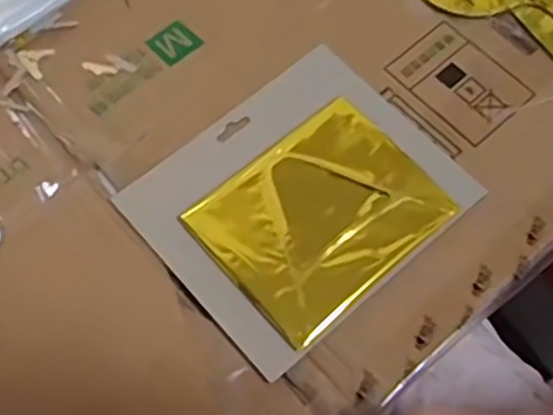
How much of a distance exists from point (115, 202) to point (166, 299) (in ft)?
0.260

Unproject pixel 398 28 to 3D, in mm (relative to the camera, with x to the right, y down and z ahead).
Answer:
(93, -135, 554)

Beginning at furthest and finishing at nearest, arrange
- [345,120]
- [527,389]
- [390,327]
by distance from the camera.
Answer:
[527,389], [345,120], [390,327]

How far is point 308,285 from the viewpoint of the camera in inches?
17.84

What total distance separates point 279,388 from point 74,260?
0.157m

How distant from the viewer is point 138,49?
55.4cm

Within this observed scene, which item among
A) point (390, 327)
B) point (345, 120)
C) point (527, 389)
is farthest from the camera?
point (527, 389)

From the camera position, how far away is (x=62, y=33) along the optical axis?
22.19 inches

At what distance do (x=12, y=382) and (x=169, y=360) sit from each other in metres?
0.094

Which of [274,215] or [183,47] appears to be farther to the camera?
[183,47]

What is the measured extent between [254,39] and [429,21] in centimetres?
13.3

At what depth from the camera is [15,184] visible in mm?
503

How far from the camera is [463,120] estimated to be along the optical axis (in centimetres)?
51.9

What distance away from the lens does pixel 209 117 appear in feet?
1.720

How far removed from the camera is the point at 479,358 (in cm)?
56.4

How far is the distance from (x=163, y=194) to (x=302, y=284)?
118mm

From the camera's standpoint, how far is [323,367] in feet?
1.467

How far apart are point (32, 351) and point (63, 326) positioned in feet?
0.076

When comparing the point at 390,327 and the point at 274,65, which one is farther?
the point at 274,65

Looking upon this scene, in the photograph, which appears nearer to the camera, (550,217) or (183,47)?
(550,217)

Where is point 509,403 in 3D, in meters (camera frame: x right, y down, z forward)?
(0.176, 0.149, 0.553)

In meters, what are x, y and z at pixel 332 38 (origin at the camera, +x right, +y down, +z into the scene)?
(0.041, -0.125, 0.542)

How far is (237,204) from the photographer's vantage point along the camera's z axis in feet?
1.567
